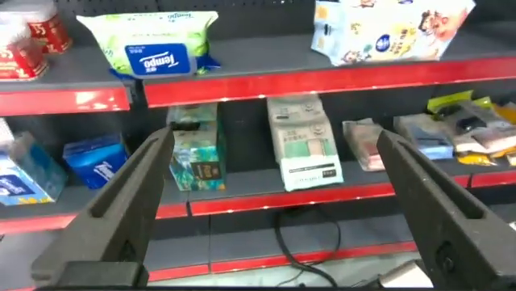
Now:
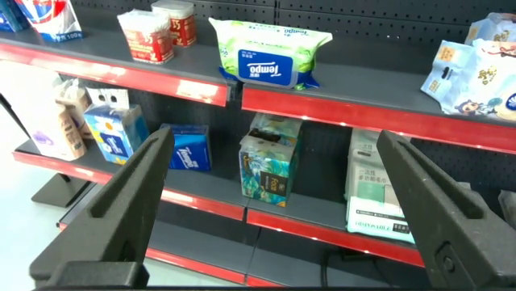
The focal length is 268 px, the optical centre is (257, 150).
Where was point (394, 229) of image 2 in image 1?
[324, 176]
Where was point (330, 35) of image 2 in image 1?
[215, 13]
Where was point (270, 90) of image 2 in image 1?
[173, 81]
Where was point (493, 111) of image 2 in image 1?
[369, 55]
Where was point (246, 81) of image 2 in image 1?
[144, 77]
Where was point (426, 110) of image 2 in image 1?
[321, 66]
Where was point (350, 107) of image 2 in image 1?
[255, 80]
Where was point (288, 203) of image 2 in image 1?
[227, 184]
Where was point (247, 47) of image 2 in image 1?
[133, 41]
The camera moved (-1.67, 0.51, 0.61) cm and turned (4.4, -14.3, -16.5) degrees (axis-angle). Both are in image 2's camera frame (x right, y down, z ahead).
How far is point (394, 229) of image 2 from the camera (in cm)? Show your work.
In image 1: (324, 176)
Lens distortion: small
With the camera's turn undone = (324, 176) rotated by (-4.4, 14.3, 16.5) degrees = (387, 231)
Shift in x = 387 - 394 = -7 px, too small to triangulate
Estimated depth: about 67.6 cm
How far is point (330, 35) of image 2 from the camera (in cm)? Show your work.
In image 1: (215, 13)
Lens distortion: small
With the camera's turn undone = (215, 13) rotated by (-4.4, 14.3, 16.5) degrees = (318, 40)
Shift in x = 318 - 330 = -12 px
Pixels from centre = 318 - 257 = 61 px
Depth = (focal length * move right - pixels from centre * move ahead) / shift = (268 * (-1.67) - 61 * 0.61) / (-12) = (-447.56 - 37.21) / (-12) = -484.77 / (-12) = 40.4 cm
